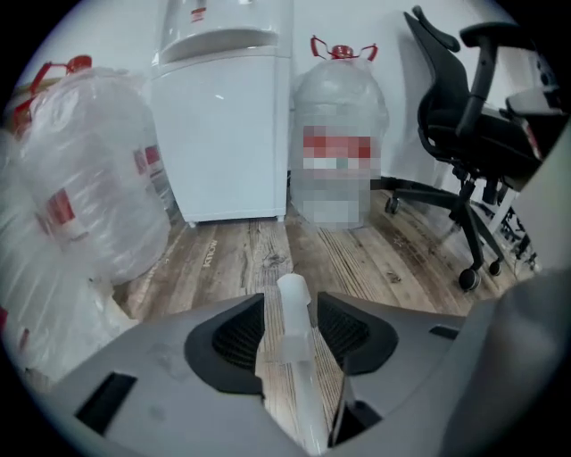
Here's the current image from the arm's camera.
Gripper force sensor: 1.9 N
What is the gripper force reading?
The gripper force sensor reads 1.9 N.
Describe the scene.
A gripper with black finger pads is around a slim white object in the foreground. Behind it are a white appliance, several large clear water bottles with red handles, some wrapped in plastic, and a black office chair on the right. A white wall is in the background.
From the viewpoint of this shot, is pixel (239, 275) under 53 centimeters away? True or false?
true
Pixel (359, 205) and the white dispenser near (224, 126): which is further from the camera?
pixel (359, 205)
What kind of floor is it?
The floor has a wood-plank look in brown and grey tones.
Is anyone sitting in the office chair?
No, it's empty.
